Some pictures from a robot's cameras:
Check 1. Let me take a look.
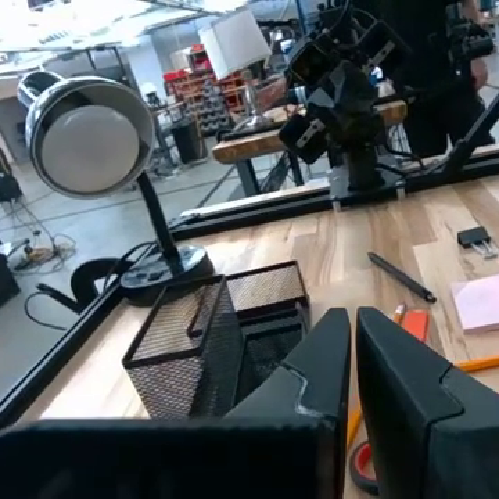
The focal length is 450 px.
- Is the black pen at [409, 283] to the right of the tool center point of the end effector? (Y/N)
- Y.
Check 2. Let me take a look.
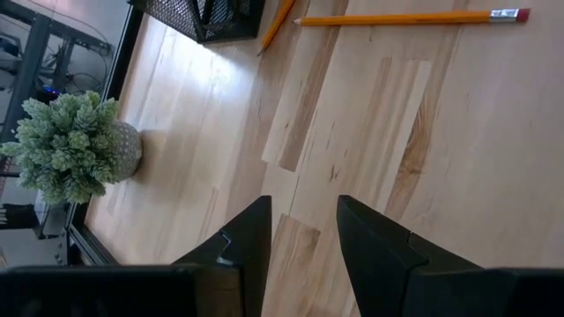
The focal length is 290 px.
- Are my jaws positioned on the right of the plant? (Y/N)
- Y.
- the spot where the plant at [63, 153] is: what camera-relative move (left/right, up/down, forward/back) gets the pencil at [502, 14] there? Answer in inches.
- Left 15.6 inches, down 3.4 inches and forward 5.8 inches.
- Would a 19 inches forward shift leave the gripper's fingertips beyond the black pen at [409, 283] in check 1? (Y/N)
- Y.
